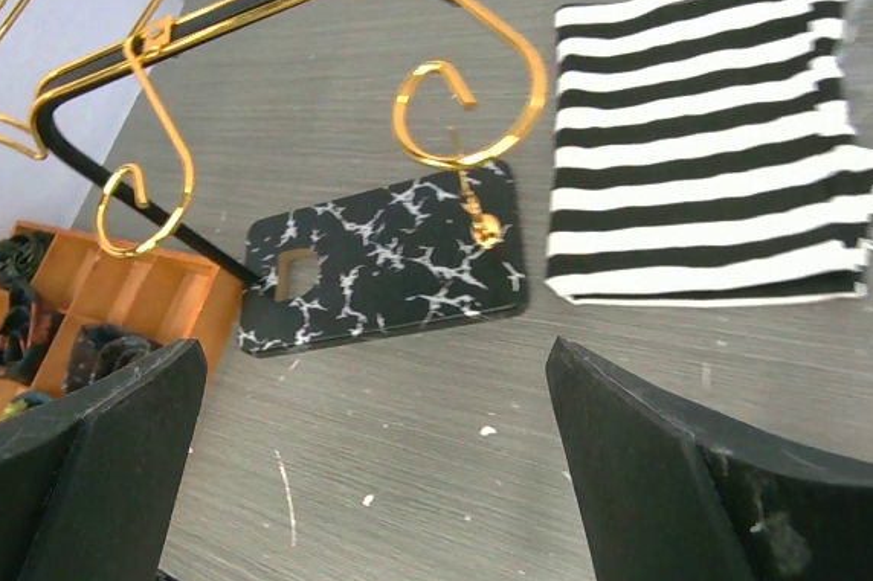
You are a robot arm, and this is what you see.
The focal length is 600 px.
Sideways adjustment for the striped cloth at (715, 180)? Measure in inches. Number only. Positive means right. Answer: 9.7
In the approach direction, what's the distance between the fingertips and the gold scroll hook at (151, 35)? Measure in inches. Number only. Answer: 8.3
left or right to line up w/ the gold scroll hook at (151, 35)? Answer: left
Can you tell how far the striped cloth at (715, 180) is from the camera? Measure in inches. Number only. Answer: 17.2
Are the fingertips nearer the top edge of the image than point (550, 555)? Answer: yes
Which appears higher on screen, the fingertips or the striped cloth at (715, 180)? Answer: the striped cloth at (715, 180)
